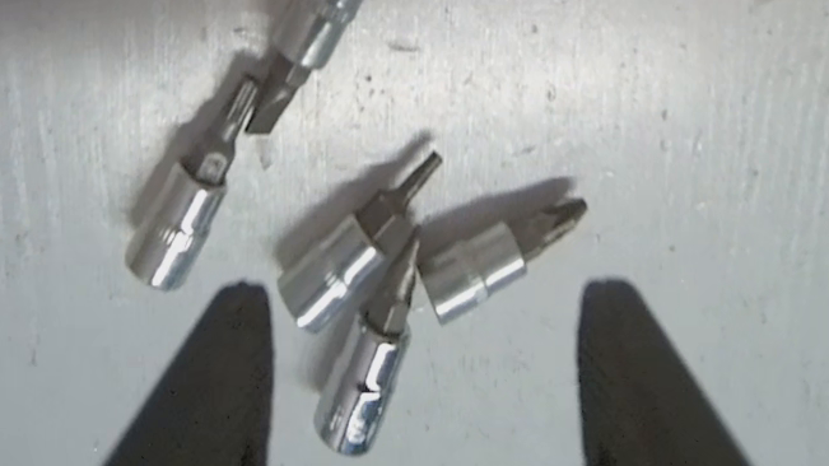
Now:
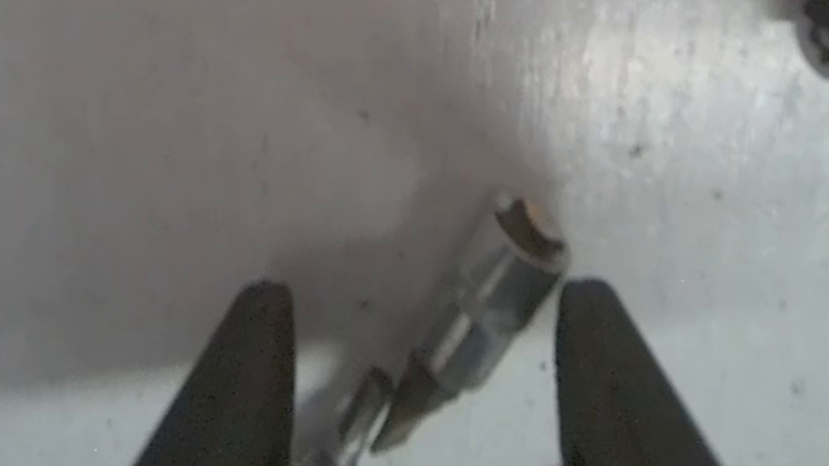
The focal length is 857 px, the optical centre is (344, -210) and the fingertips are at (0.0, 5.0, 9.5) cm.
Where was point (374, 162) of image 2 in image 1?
out of view
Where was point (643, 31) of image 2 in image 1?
out of view
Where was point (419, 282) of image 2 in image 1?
[275, 10]
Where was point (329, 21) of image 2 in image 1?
out of view
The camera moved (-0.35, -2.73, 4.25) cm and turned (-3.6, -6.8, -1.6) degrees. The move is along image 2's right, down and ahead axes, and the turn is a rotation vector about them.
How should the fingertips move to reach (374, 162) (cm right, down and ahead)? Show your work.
Match in image 1: out of view, so can't triangulate
Estimated depth ≈ 9.2 cm
Right of the camera ≈ 0.3 cm
Down from the camera ≈ 3.7 cm
From the fingertips = (right, down, depth) − fingertips = (0.3, 3.7, 9.2) − (0.0, 5.0, 9.5) = (0.3, -1.3, -0.3) cm
Between the fingers? maybe
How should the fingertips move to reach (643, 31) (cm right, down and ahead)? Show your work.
Match in image 1: out of view, so can't triangulate
Estimated depth ≈ 9.1 cm
Right of the camera ≈ 3.2 cm
Down from the camera ≈ 2.4 cm
From the fingertips = (right, down, depth) − fingertips = (3.2, 2.4, 9.1) − (0.0, 5.0, 9.5) = (3.2, -2.6, -0.4) cm
Between the fingers? no
